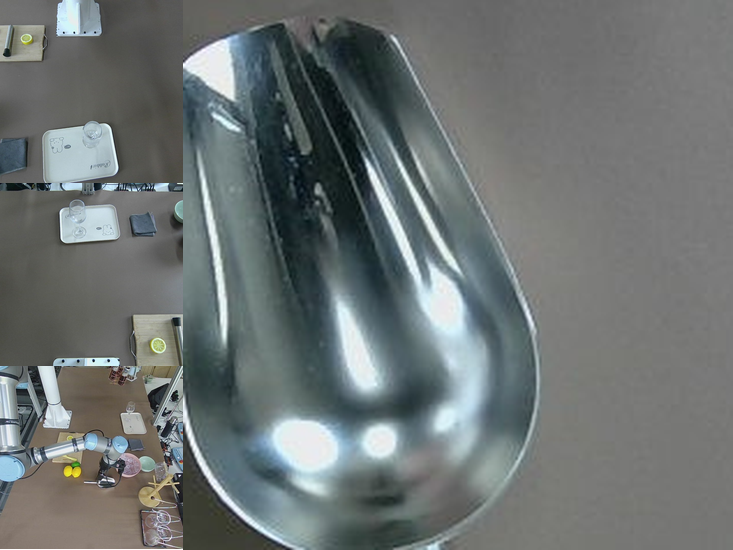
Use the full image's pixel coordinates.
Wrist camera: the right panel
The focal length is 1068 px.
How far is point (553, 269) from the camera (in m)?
0.323
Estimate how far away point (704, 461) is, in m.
0.343
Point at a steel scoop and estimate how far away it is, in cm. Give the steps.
Position in the image: (336, 345)
Edges: (203, 471), (537, 407)
Span in pixels = √((537 − 203)² + (471 − 407)²) = 340 px
True span ≈ 9.1 cm
Distance = focal length × true span / span in pixels = 1068 × 9.1 / 340 = 28.6 cm
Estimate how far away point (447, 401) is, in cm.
30.5
